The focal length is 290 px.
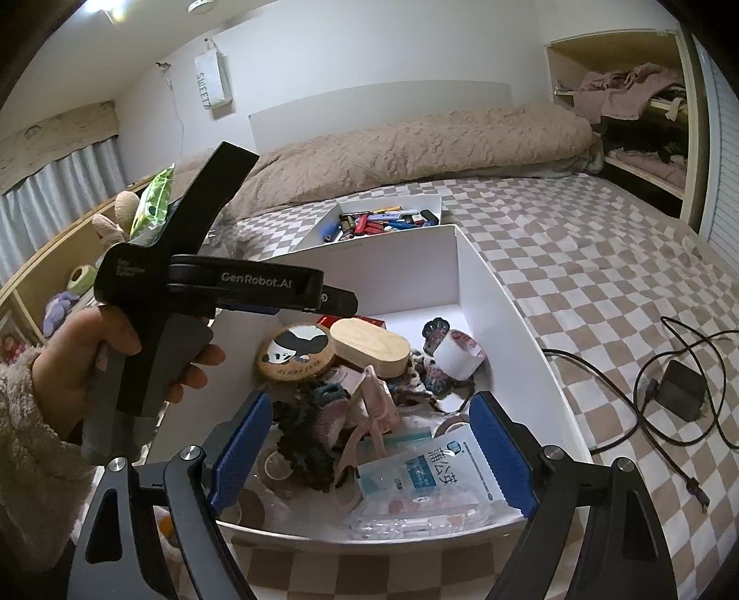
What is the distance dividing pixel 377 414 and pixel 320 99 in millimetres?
1228

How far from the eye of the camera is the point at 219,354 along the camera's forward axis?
0.16m

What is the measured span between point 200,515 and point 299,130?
130.8 centimetres

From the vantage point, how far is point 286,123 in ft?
3.22

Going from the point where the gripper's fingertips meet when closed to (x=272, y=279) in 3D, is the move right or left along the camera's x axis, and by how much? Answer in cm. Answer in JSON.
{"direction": "left", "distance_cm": 4.4}

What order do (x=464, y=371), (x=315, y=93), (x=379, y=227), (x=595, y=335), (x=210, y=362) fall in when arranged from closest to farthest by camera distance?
(x=210, y=362), (x=464, y=371), (x=595, y=335), (x=379, y=227), (x=315, y=93)

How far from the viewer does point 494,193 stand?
69.2 cm

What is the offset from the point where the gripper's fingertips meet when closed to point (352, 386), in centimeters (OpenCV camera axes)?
(-2.1, 3.3, 15.6)

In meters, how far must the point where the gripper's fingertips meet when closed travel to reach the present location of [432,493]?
0.10

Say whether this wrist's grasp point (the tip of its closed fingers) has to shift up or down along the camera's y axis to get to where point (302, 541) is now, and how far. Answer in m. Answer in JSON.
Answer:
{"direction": "down", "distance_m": 0.064}

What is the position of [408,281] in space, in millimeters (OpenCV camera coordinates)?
(46, -46, 361)

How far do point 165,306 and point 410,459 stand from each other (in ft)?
0.61

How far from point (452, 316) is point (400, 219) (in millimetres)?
339

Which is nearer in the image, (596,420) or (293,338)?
(596,420)

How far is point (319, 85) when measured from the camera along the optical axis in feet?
2.89

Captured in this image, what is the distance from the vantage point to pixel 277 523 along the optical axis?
0.19 metres

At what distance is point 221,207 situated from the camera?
0.13 metres

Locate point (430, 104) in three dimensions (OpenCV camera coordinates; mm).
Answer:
(241, -882, 918)

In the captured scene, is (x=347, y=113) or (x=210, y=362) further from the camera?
(x=347, y=113)

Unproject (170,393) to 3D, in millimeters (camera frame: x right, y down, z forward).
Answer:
(-117, 44, 132)

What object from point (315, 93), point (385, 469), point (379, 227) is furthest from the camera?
point (315, 93)

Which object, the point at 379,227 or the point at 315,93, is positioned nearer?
the point at 379,227

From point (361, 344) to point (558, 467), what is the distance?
9.27 inches

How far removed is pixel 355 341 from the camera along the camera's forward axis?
0.29 m

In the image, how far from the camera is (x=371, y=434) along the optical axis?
217 mm

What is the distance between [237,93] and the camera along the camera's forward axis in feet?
2.84

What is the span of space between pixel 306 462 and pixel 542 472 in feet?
0.57
